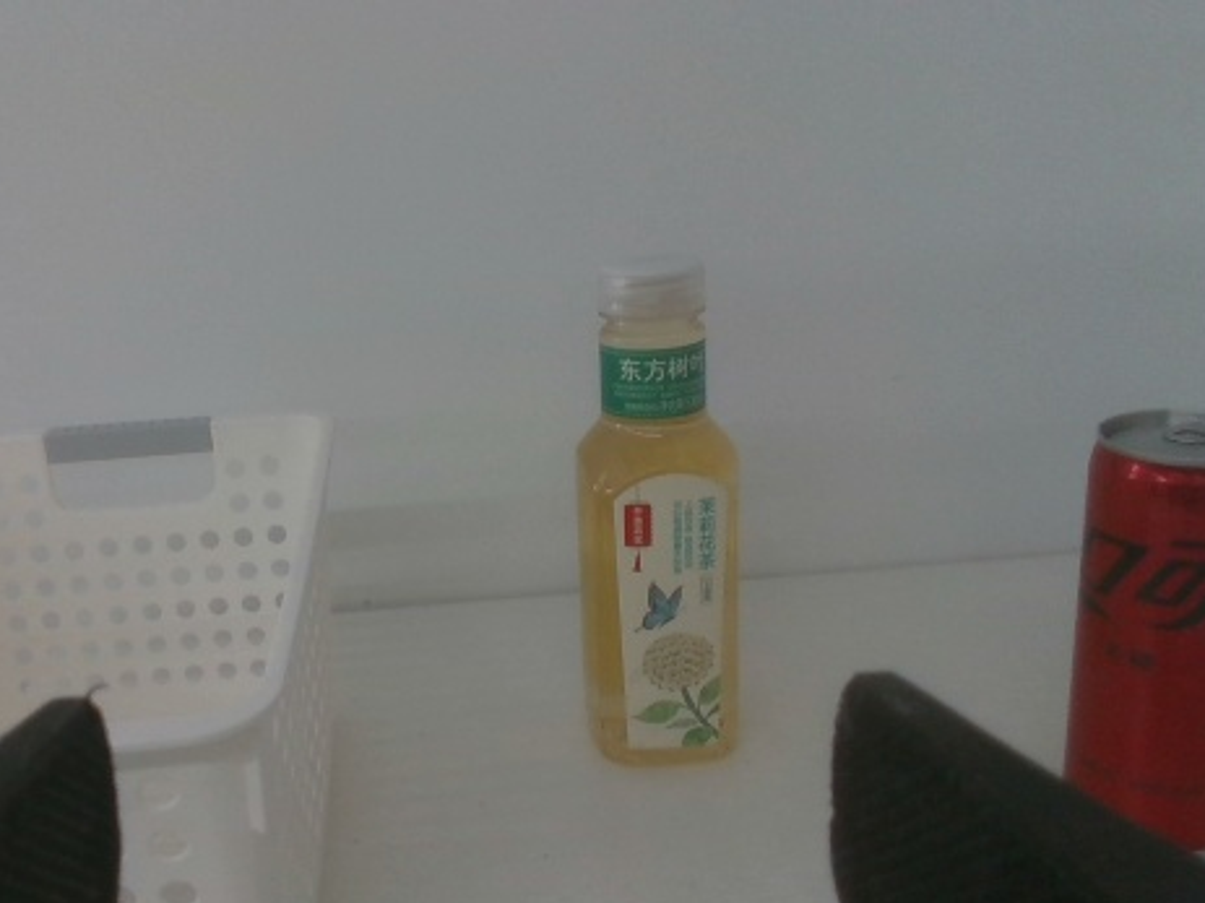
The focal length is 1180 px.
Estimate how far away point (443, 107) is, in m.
0.572
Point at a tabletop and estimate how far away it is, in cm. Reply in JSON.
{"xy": [464, 680], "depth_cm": 58.0}
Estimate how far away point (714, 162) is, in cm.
58.4
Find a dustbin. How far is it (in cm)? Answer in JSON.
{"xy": [167, 638], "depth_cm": 54.5}
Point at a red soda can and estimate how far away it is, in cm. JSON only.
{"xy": [1167, 625], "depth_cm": 37.7}
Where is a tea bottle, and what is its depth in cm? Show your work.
Position in the image: (662, 521)
Endpoints: (579, 516), (737, 516)
Size in pixels = 737 − 579 = 158 px
Physical size ≈ 6.0 cm
Distance = focal length × physical size / size in pixels = 1180 × 6.0 / 158 = 44.8 cm
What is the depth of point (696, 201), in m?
0.591
